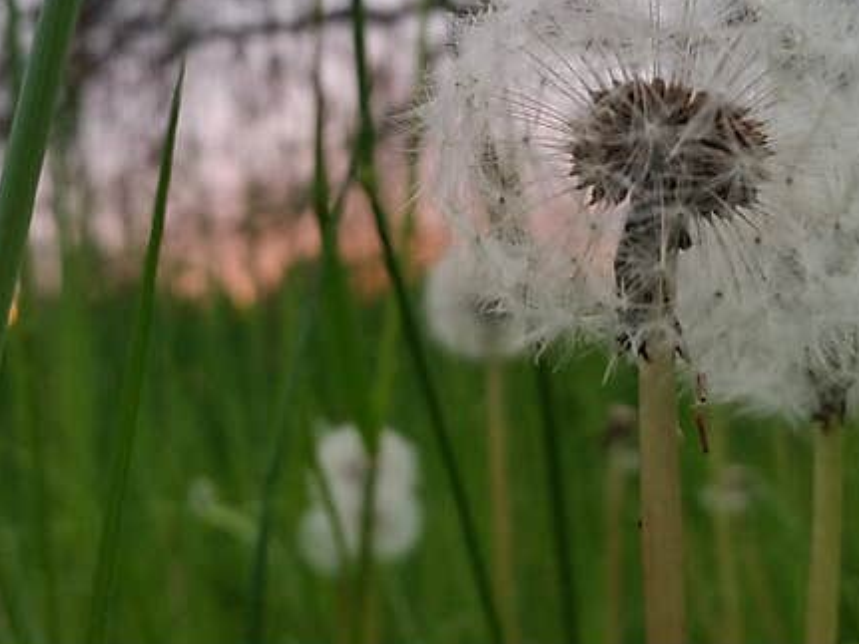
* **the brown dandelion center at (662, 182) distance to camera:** 27 centimeters
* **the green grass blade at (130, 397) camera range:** 27 centimeters
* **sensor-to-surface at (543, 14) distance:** 30 centimeters
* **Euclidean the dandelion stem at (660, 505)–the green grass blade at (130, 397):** 6 centimeters
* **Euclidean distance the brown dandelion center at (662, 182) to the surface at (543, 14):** 3 centimeters
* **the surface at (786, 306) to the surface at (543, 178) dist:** 3 centimeters
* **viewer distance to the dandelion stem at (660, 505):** 26 centimeters
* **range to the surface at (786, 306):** 29 centimeters
